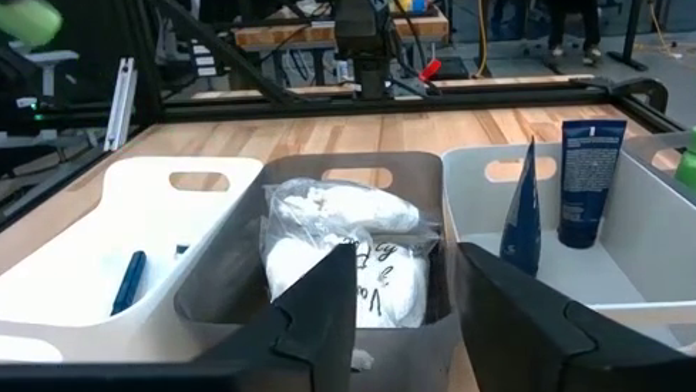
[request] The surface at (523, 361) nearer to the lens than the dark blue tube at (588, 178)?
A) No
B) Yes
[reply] B
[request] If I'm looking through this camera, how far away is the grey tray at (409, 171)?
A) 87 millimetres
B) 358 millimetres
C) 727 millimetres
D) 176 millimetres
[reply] B
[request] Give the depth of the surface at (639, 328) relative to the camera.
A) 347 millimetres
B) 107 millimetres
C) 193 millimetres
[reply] C
